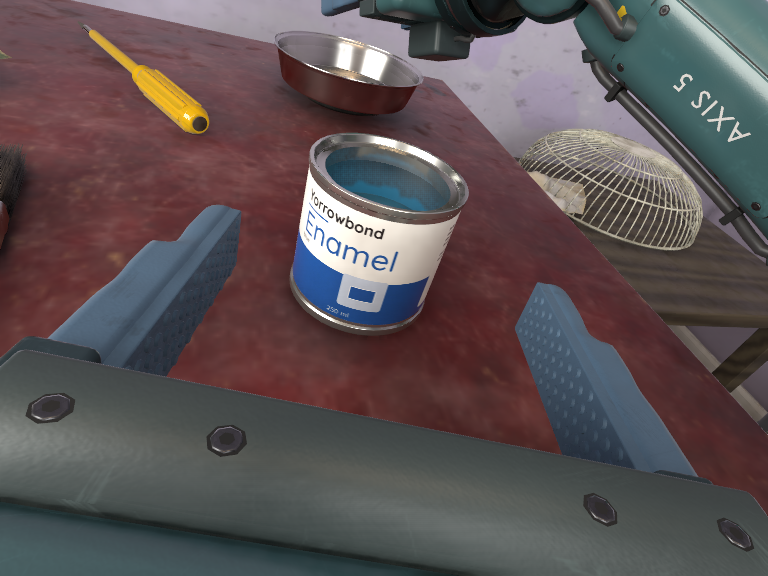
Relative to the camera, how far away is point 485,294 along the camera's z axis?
0.910 feet

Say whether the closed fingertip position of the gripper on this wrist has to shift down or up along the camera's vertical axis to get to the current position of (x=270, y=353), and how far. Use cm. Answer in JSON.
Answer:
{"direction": "down", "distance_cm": 3.4}

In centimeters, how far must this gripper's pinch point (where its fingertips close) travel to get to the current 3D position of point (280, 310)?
8.9

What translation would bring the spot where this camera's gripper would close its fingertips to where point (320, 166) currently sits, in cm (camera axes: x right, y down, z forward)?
(-2.9, -4.8, 4.9)

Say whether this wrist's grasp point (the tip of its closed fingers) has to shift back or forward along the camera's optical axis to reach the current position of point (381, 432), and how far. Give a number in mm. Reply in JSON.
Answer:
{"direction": "back", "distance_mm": 88}

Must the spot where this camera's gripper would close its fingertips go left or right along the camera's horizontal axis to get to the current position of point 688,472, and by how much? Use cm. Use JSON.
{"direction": "right", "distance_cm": 6.0}

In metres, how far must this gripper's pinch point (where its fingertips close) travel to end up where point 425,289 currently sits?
0.078

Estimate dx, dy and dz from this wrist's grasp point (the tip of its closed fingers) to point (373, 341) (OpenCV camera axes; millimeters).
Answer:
(-6, 31, 71)

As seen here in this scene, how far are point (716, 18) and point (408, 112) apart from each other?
0.344 m

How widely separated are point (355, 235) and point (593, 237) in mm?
782

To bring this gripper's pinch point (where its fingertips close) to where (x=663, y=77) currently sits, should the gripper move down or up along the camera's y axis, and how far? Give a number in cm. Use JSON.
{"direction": "up", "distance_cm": 9.0}

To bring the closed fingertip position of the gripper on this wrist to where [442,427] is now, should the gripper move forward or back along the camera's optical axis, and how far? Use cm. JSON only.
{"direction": "forward", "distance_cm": 4.2}

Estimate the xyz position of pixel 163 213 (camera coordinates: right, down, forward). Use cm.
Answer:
(-12.4, -4.2, 25.9)

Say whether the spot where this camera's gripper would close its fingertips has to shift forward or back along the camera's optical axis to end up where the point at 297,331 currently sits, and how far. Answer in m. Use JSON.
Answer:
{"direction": "forward", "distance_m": 0.063}

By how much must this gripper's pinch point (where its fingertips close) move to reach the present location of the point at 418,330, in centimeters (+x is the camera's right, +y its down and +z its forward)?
(1.7, 2.7, 8.5)

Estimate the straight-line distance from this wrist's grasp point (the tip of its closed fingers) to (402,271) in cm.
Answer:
5.2

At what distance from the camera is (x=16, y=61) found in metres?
0.358

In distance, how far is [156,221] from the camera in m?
0.252

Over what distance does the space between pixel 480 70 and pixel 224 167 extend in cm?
90.8

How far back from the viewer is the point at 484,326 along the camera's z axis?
0.833ft
